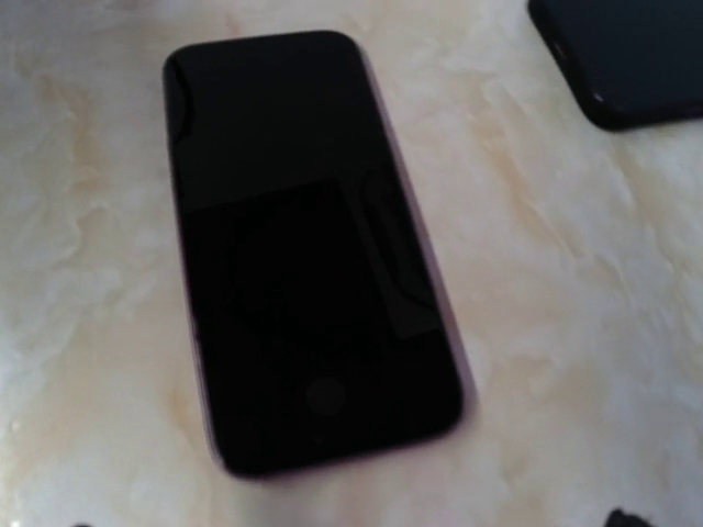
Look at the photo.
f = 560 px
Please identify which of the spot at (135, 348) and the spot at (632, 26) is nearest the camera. The spot at (135, 348) sits closer.
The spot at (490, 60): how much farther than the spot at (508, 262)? 3.1 cm more distance.
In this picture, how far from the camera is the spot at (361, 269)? 16.4 cm, roughly.
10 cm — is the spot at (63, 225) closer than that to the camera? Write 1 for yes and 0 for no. 0
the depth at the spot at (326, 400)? About 14.8 cm.
